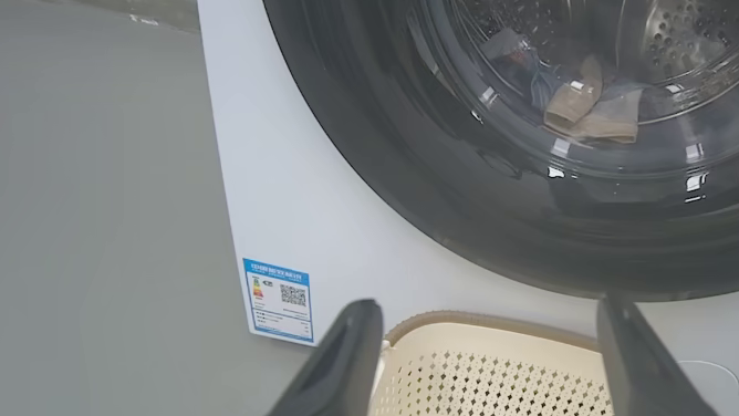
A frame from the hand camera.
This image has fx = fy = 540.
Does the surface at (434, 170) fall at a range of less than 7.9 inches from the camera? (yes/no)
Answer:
No
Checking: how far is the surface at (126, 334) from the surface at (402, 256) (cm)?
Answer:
I'd say 34.2 centimetres.
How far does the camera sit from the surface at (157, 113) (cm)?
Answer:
Approximately 96.9 centimetres.
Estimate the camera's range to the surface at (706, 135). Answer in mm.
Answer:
The surface at (706, 135) sits about 363 millimetres away.
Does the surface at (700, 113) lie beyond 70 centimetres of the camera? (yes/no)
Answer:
No
